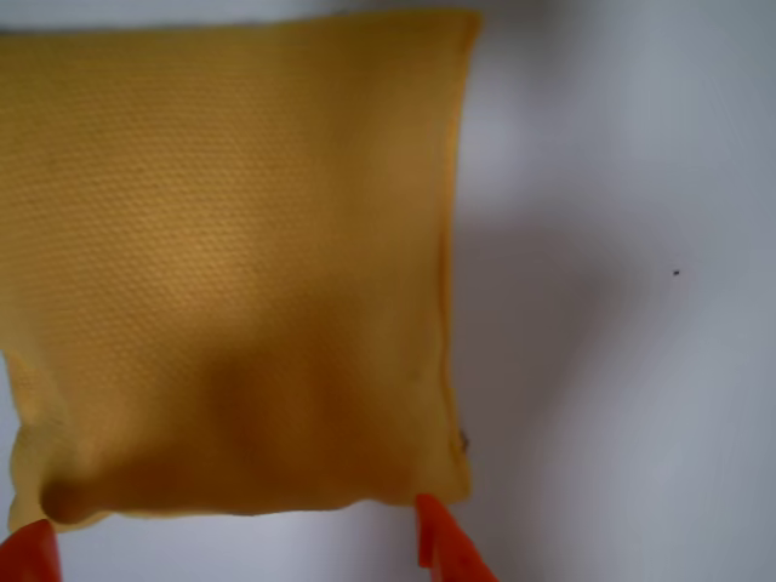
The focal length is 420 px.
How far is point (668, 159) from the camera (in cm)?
9.3
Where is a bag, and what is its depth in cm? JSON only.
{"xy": [232, 255], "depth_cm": 7.6}
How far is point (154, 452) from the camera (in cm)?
8.6
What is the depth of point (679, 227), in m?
0.10
